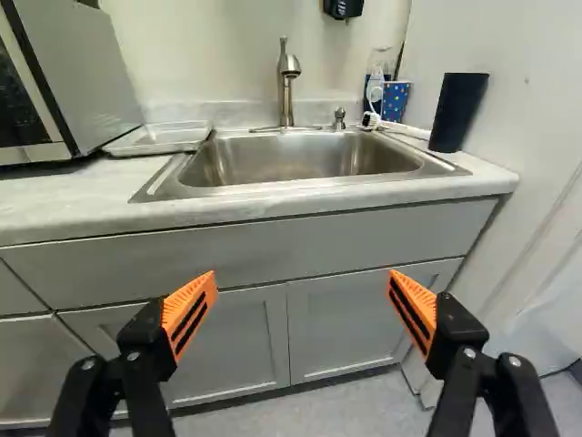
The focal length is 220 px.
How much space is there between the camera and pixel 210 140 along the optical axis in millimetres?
675

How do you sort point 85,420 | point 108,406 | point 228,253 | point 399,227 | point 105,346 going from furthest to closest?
1. point 105,346
2. point 399,227
3. point 228,253
4. point 108,406
5. point 85,420

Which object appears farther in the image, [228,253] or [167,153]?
[167,153]

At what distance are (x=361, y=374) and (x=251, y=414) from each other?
44.5 cm

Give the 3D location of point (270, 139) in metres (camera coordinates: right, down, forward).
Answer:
(-0.099, -0.299, 0.742)

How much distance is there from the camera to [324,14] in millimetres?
701

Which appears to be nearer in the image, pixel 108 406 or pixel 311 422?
pixel 108 406

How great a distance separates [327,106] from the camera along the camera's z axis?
841 millimetres

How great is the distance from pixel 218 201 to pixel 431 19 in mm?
792

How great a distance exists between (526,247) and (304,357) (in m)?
0.674

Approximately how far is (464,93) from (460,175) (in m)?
0.200

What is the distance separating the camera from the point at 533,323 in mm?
508

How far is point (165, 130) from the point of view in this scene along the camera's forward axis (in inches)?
29.12

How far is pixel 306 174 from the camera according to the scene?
81.4cm

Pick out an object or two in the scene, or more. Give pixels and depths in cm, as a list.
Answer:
- microwave (87, 78): 48.0 cm
- counter (82, 201): 35.0 cm
- sink (300, 157): 78.6 cm
- dark cup (457, 111): 49.0 cm
- tray (156, 147): 53.3 cm

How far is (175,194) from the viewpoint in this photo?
36.3 cm

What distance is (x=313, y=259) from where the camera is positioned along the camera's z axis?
45.0cm

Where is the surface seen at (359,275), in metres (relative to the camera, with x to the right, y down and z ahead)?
(0.143, 0.114, 0.512)
